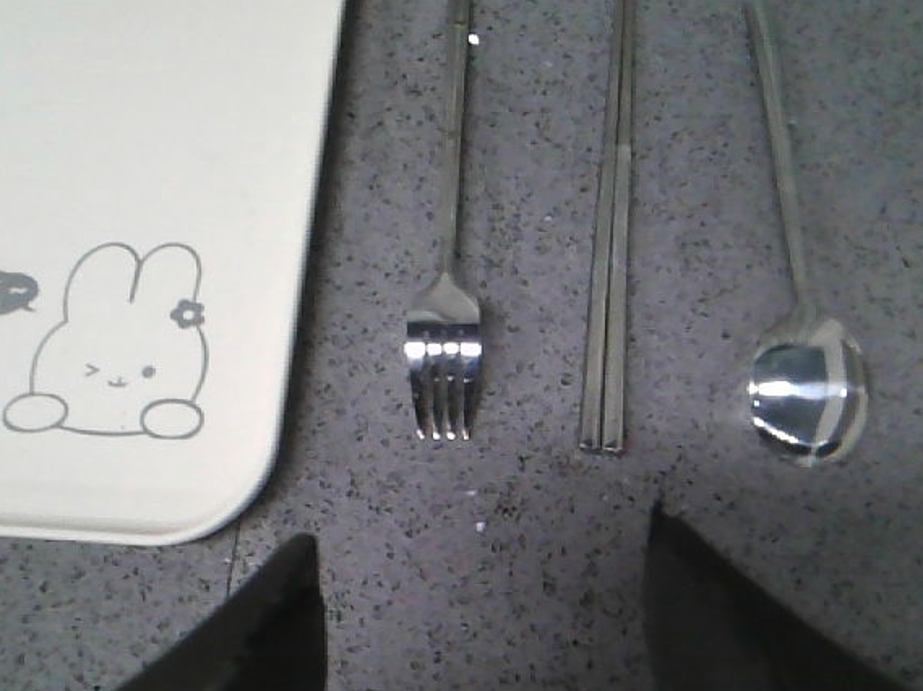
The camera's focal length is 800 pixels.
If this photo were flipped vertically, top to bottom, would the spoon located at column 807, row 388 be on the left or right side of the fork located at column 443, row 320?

Right

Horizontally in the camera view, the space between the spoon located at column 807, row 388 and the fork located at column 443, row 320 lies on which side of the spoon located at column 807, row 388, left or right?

Left

